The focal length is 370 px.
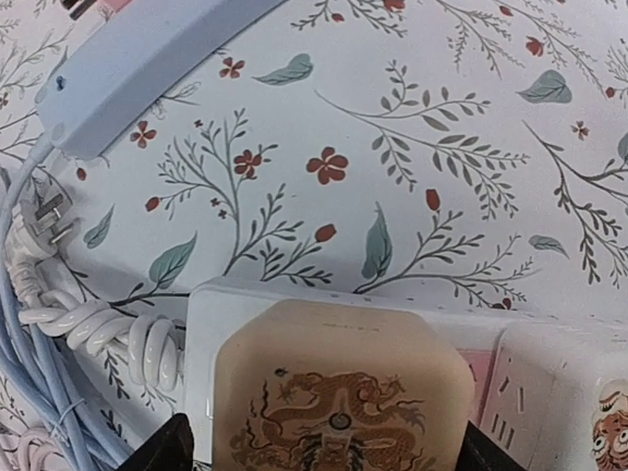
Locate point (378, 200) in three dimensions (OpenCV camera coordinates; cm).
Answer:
(2.8, -1.5, 15.8)

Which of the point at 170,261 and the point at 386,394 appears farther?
the point at 170,261

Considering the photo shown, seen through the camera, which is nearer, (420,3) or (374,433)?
(374,433)

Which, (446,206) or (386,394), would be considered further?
(446,206)

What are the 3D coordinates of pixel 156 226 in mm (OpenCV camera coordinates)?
(-74, -5, 165)

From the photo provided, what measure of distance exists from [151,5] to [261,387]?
16.6 centimetres

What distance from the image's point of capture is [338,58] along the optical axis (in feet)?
0.529

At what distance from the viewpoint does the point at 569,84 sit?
6.02 inches

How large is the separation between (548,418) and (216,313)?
126 millimetres

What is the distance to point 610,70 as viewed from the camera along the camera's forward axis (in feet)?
0.495

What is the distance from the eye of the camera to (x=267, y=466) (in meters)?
0.068

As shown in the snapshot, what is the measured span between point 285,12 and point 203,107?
0.209 ft

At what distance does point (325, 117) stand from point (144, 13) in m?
0.099

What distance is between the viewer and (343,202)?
0.523ft

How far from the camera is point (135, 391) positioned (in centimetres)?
16.4

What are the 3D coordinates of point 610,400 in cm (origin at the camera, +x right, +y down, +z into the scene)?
(7.4, 4.0, 6.5)

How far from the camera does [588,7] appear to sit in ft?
0.499

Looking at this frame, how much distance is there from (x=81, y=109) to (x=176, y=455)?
5.77 inches

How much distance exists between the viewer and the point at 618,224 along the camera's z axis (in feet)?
0.490

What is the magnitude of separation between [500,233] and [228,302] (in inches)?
4.87

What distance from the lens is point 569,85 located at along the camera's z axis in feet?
0.501
